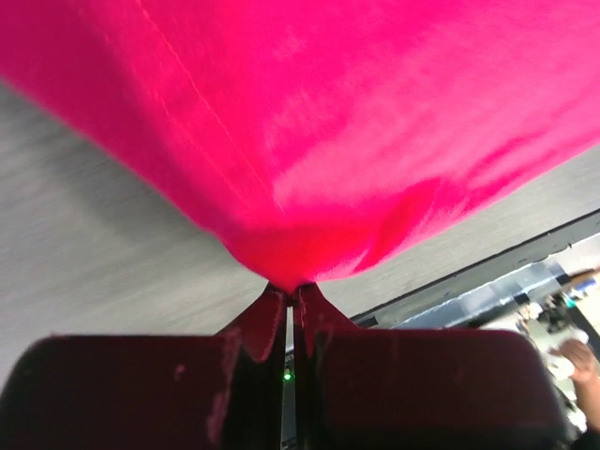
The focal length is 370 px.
Q1. Report the depth value at pixel x=136, y=199. Report lengths in centimetres. Return JSON.
A1. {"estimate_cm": 9.1}

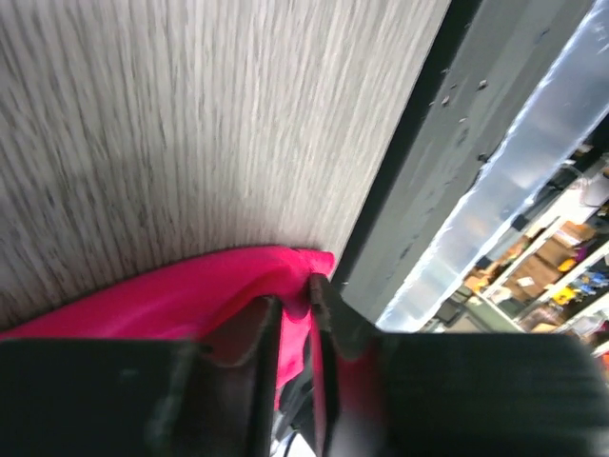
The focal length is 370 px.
Q2. Report the depth value at pixel x=481, y=275. Report lengths in centimetres. Return JSON.
A2. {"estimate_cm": 378.6}

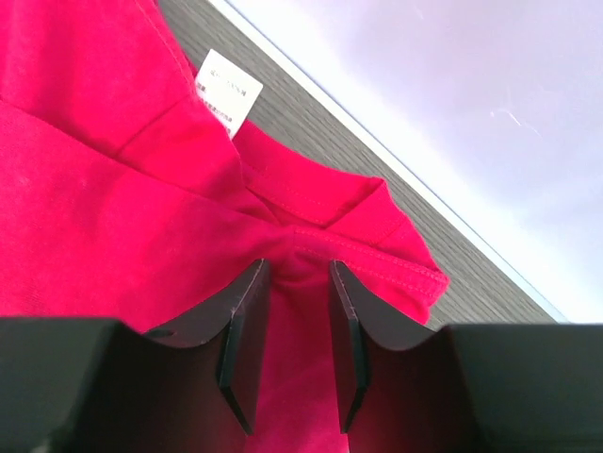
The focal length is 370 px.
Q3. Report the depth value at pixel x=5, y=266. Report lengths in centimetres. Return JSON.
A3. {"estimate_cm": 13.1}

